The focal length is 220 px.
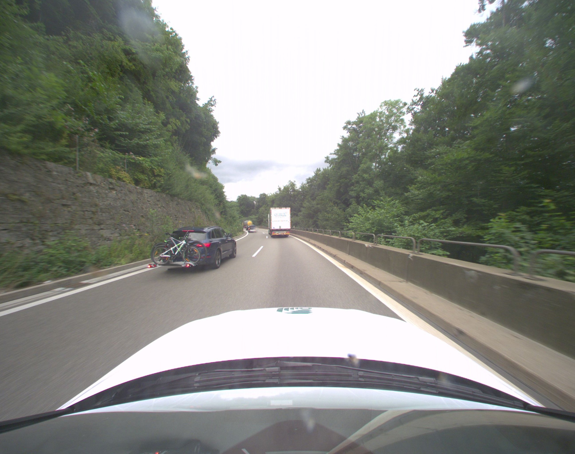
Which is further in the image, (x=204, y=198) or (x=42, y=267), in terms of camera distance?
(x=204, y=198)

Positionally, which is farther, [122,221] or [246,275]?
[122,221]

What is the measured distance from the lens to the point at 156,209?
11.3 m

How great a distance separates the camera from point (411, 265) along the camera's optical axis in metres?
5.28

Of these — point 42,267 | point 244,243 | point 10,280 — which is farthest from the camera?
point 244,243

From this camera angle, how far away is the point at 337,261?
9106mm

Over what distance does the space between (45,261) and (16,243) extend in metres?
0.74

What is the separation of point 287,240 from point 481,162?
16.5 metres

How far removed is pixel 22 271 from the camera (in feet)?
17.9

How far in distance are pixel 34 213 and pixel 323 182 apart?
54881 millimetres

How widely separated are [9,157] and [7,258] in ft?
10.3

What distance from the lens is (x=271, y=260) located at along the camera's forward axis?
990 centimetres

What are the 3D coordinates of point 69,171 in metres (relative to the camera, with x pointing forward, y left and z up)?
(8.07, 8.35, 2.01)

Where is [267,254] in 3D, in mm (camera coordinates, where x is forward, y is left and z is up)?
(12132, 1376, -1596)

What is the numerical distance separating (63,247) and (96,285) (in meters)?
2.04

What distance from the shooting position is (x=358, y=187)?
98.5 feet

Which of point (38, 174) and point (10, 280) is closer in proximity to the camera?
point (10, 280)

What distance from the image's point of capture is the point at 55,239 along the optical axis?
274 inches

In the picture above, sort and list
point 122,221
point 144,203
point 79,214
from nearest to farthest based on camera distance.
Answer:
point 79,214 < point 122,221 < point 144,203

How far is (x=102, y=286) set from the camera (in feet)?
19.2

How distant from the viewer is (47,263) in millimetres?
6157

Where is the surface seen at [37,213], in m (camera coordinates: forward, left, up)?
(6.61, 7.80, 0.38)

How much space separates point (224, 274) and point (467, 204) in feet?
59.0
